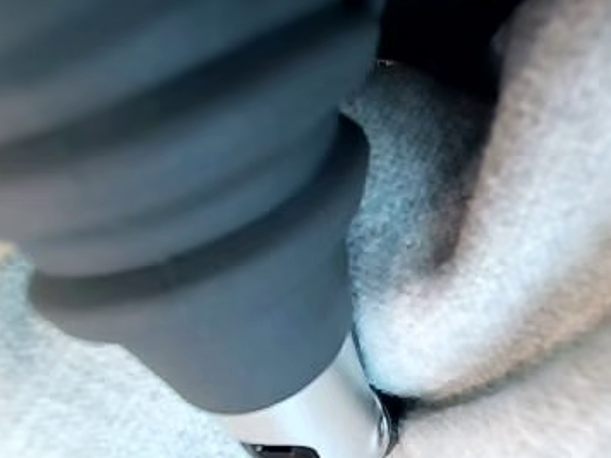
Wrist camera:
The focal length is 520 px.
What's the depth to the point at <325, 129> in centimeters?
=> 6.2 centimetres
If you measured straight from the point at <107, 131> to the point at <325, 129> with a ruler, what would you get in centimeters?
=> 2.4 centimetres
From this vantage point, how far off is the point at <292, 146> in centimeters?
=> 5.6 centimetres
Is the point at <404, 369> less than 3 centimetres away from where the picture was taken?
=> no
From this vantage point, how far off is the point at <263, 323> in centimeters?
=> 6.5 centimetres
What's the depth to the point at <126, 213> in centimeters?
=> 5.3 centimetres
